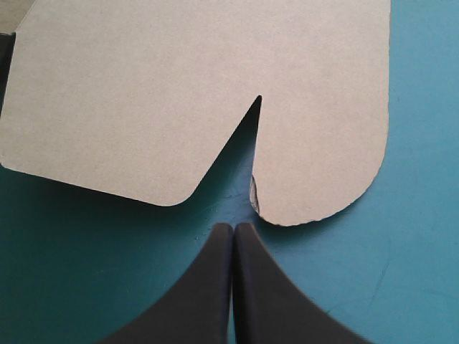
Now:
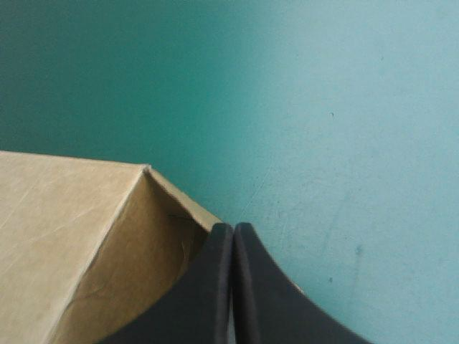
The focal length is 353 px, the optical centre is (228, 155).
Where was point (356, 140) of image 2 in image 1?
out of view
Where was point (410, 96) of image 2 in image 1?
out of view
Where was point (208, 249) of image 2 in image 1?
on the gripper
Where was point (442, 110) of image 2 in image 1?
out of view
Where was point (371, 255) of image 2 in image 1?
out of view
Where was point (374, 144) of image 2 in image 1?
out of view
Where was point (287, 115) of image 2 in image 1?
out of view
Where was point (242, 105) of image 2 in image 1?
out of view
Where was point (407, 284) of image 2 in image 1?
[423, 11]
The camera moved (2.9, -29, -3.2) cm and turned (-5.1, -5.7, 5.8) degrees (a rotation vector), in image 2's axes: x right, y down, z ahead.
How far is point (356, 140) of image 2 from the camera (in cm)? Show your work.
Same point in image 1: out of view, so can't triangulate
Depth ≈ 38.0 cm
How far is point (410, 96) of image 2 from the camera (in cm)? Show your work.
Same point in image 1: out of view, so can't triangulate
Depth ≈ 38.7 cm
